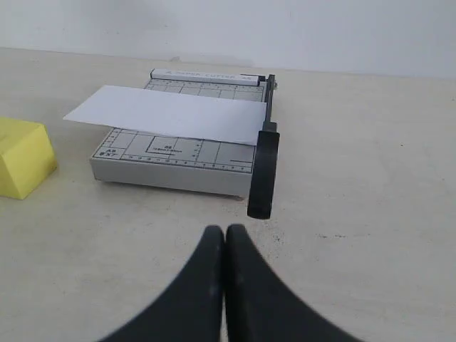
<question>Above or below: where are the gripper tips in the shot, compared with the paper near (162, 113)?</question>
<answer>below</answer>
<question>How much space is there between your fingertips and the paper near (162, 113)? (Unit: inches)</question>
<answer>about 13.8 inches</answer>
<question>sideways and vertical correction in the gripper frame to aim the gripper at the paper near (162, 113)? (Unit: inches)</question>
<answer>left: 3.1 inches, down: 1.3 inches</answer>
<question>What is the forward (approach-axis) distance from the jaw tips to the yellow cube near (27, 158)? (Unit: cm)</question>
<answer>about 24.9 centimetres</answer>
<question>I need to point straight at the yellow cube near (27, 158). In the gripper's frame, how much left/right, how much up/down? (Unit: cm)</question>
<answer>left: 20.7 centimetres, down: 6.0 centimetres</answer>
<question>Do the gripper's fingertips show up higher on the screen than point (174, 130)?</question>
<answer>no</answer>
